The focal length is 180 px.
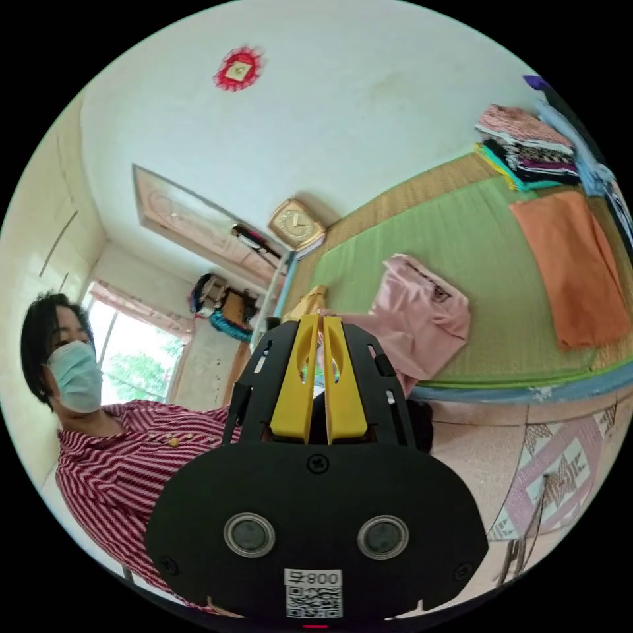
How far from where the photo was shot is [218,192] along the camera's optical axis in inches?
50.74

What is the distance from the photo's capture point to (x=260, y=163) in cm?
100.8

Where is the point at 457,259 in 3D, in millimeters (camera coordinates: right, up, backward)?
(520, 236, -557)

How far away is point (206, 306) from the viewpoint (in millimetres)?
2644

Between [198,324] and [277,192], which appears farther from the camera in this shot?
[198,324]

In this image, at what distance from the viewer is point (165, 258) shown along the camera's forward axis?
2.589m

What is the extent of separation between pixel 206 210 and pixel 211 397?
3.497 metres

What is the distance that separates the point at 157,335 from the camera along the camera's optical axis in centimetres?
288.2

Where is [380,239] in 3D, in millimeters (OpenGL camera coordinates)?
(343, 456, -931)

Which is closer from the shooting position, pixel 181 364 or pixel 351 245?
pixel 351 245

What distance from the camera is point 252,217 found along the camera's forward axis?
1553mm

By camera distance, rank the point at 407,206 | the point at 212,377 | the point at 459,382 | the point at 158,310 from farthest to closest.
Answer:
the point at 212,377 > the point at 158,310 > the point at 407,206 > the point at 459,382

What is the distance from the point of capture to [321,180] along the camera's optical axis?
1093mm

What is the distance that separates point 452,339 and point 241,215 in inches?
75.55

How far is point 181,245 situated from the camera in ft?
7.045

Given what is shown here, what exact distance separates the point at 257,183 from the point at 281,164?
288 millimetres

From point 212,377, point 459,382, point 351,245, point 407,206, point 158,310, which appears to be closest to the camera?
point 459,382

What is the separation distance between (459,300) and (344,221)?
3.688 feet

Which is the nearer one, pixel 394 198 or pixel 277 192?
pixel 394 198

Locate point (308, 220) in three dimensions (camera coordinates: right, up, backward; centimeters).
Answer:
(-8.5, 83.2, -138.4)

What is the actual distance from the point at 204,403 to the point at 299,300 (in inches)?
135.66

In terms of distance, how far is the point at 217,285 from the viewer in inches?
107.56

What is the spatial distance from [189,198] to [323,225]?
142.6 centimetres
